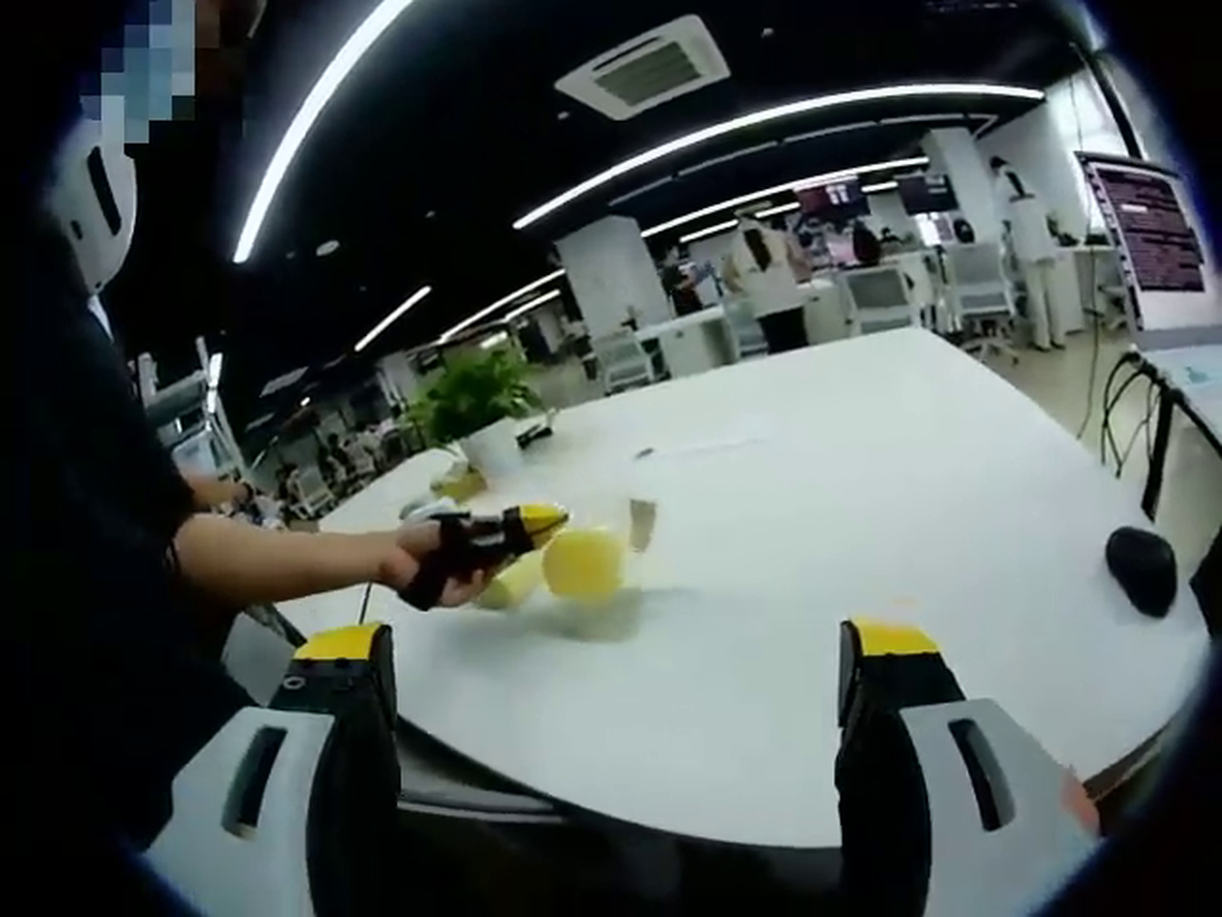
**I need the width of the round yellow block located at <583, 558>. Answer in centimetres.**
7.8 cm

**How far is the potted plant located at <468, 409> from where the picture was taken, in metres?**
0.909 m

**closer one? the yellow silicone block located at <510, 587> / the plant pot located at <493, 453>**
The yellow silicone block

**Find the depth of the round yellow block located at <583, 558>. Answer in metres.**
0.372 m

